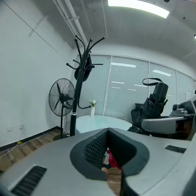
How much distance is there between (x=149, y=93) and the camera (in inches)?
55.53

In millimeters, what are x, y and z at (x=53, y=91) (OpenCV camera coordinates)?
(-1019, -129, 1398)

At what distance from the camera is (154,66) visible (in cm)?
139.4

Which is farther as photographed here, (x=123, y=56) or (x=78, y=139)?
(x=123, y=56)

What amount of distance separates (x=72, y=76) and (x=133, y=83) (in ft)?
5.827

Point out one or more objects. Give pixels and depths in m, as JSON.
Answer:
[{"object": "umbrella", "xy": [156, 100], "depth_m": 0.115}, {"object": "rack", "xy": [79, 91], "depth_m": 0.556}]

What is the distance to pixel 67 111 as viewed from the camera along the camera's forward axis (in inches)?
49.18

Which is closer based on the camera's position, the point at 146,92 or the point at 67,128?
the point at 146,92

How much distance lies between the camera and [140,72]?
1.488 m

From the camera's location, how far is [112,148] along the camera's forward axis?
8.9cm

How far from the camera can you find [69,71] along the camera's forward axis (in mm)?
1927

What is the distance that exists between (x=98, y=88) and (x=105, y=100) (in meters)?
0.346

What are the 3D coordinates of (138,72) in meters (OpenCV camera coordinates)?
(1.074, -0.692, 1.501)

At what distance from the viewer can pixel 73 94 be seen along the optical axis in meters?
1.225

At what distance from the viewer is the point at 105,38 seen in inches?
68.81

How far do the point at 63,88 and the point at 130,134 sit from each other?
4.925 feet

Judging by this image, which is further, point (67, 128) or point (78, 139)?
point (67, 128)

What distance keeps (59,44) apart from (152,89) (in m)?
2.915
